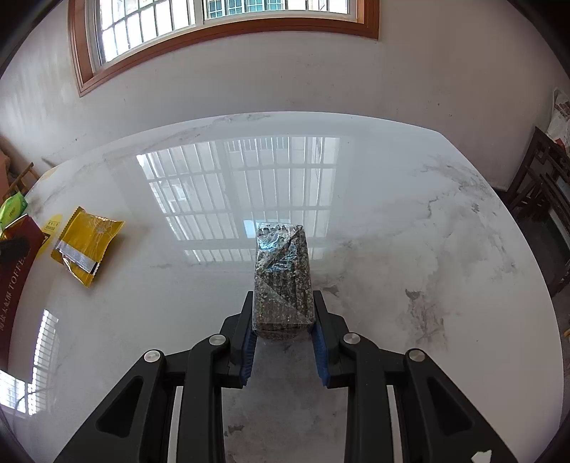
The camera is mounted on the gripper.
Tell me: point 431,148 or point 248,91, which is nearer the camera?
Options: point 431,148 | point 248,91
point 431,148
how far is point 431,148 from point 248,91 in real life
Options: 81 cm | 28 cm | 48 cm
81 cm
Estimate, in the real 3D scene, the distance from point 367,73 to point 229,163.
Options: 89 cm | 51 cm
89 cm
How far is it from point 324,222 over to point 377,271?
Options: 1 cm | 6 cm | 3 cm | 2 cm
6 cm
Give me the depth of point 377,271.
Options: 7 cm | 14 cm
14 cm
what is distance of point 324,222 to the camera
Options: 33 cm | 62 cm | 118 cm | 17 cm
17 cm
